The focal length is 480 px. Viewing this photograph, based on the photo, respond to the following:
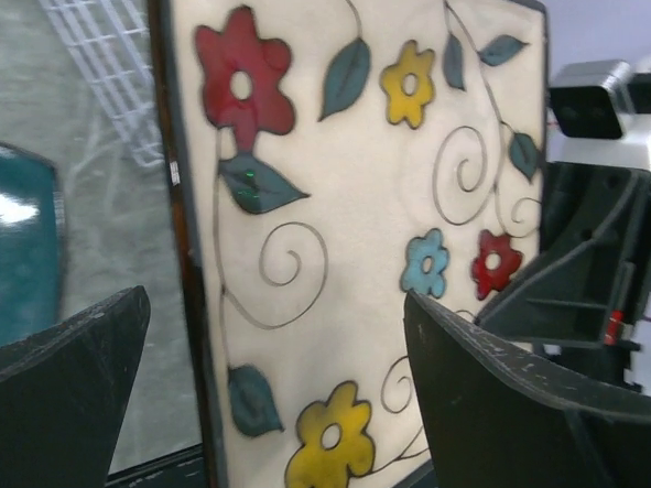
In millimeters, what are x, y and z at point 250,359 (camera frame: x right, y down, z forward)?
(-24, 37, 149)

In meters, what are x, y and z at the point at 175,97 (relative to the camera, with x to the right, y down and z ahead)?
(-0.038, -0.037, 0.116)

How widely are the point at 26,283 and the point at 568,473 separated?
31.7 centimetres

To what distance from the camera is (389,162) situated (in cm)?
18.4

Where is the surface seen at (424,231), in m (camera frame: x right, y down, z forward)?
(0.042, -0.005, 0.207)

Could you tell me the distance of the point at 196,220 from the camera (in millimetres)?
125

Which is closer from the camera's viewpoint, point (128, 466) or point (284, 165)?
point (284, 165)

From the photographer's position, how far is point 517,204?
25.1cm

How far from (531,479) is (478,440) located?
19mm

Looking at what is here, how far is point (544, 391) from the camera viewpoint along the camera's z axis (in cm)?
7.5

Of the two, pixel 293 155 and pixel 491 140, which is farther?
pixel 491 140

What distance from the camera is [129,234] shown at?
0.36 metres

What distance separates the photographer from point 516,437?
77mm

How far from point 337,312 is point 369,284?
0.063 feet

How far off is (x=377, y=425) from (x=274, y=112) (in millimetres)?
134

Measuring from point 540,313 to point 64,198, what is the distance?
0.32m

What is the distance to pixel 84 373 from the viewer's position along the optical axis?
0.333 feet

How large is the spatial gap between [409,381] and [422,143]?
10.3cm

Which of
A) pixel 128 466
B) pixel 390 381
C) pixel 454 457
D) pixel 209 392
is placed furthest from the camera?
pixel 128 466

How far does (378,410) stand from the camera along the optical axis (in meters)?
0.20

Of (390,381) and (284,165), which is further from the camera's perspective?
(390,381)

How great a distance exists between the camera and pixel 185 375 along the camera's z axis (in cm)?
36.4

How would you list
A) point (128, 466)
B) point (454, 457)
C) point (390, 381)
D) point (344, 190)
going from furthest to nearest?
point (128, 466)
point (390, 381)
point (344, 190)
point (454, 457)
